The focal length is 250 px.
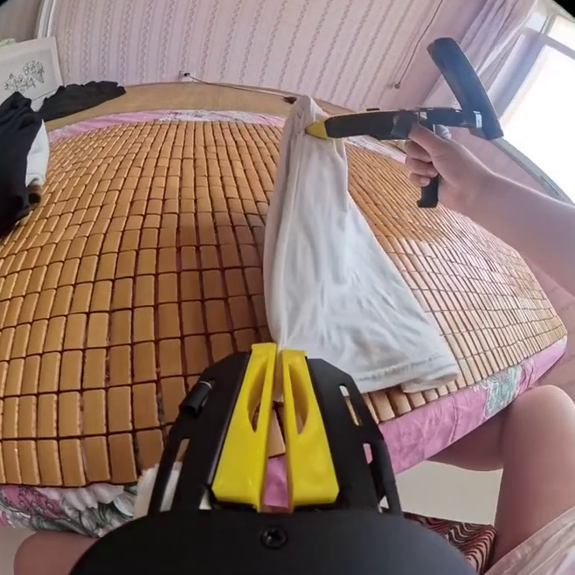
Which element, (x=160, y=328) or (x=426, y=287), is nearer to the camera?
(x=160, y=328)

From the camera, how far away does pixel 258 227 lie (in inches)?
14.15

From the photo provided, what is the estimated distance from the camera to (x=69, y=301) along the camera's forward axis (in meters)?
0.209

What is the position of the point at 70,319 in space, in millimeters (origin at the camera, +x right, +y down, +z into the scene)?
(-225, 20, 196)

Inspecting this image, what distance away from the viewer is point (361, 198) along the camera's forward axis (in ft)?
1.746

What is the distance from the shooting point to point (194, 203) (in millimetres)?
367

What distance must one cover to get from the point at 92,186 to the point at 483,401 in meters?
0.749

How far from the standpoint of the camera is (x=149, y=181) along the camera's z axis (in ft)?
1.265

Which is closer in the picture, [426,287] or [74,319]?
[74,319]

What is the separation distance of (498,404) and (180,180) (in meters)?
0.696

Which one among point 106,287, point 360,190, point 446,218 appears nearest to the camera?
point 106,287

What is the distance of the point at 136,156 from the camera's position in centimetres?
43.7

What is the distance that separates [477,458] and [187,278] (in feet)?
2.150

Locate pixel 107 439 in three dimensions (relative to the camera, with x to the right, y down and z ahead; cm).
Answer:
(-15.0, 11.6, 14.2)

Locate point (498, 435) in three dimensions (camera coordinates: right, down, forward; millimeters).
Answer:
(444, 273, 330)

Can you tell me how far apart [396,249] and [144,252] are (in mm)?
400

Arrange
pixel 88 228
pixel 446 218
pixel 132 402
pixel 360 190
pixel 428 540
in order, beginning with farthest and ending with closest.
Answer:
pixel 446 218 → pixel 360 190 → pixel 88 228 → pixel 132 402 → pixel 428 540

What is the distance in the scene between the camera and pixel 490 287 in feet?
1.631

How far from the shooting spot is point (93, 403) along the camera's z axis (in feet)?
0.515

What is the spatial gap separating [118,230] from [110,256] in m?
0.052

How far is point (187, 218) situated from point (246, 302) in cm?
17.1

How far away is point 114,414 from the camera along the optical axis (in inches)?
6.21

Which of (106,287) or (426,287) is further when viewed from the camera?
(426,287)
